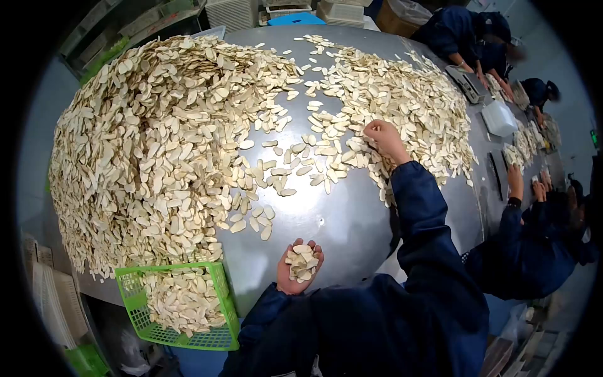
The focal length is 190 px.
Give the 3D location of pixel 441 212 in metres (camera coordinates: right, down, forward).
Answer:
(0.285, 0.027, 0.357)

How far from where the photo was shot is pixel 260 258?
44.1 centimetres

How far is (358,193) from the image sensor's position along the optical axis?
0.488 meters

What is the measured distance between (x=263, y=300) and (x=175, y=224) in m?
0.266

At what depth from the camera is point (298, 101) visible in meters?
0.521

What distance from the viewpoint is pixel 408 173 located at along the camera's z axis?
37.6 centimetres

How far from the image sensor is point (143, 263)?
0.374 metres

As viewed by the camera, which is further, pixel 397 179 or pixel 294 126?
pixel 294 126

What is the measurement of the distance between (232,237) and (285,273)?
0.163 meters

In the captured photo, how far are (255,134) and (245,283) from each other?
39.1cm

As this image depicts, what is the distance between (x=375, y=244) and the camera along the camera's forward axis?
1.538ft

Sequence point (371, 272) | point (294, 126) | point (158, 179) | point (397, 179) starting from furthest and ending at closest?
point (294, 126) → point (371, 272) → point (397, 179) → point (158, 179)

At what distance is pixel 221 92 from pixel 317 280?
52.8 cm

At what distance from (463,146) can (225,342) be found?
1.001 m

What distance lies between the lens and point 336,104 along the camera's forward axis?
1.754 feet

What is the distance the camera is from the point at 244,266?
0.433 metres

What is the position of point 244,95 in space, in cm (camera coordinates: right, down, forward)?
(-18.6, -28.9, 45.5)

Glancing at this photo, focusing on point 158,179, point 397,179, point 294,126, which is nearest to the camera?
point 158,179

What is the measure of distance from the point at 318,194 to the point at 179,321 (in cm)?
49.2

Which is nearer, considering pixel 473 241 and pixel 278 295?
pixel 278 295

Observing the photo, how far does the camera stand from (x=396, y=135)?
413mm

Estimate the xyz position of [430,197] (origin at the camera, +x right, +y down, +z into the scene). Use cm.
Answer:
(25.6, -0.5, 36.0)

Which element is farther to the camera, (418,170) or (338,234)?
(338,234)
